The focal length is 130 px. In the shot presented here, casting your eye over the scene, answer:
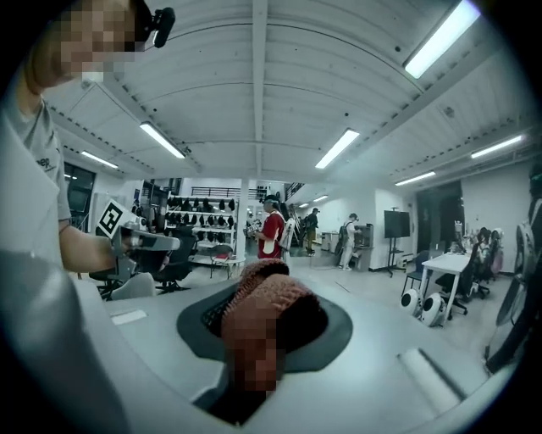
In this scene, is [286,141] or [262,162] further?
[262,162]

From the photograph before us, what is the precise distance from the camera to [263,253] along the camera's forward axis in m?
1.73

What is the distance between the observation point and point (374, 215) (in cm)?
306.5

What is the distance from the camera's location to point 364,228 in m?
3.34

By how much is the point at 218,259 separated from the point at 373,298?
272.5 centimetres

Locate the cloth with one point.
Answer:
(273, 303)

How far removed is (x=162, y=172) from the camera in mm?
3585

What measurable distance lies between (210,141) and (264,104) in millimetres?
1270

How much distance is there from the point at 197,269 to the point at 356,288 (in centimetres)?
374.9

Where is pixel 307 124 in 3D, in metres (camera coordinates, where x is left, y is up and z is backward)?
(-0.629, 1.508, -1.834)

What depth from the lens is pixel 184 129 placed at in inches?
74.60

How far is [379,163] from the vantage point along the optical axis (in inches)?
101.08

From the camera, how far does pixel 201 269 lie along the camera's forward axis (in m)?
2.95

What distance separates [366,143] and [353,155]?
42.2cm

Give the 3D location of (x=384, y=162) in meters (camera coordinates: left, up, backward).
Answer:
(-2.909, 1.319, -2.459)

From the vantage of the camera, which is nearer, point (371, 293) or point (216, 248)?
point (371, 293)

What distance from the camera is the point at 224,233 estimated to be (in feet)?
10.70

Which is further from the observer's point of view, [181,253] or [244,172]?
[244,172]
